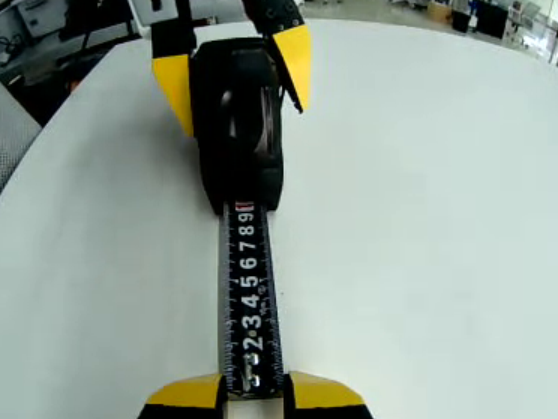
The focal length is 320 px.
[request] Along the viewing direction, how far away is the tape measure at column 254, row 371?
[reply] Looks like 11.1cm.
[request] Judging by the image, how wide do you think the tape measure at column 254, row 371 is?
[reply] It's about 2.2cm across.
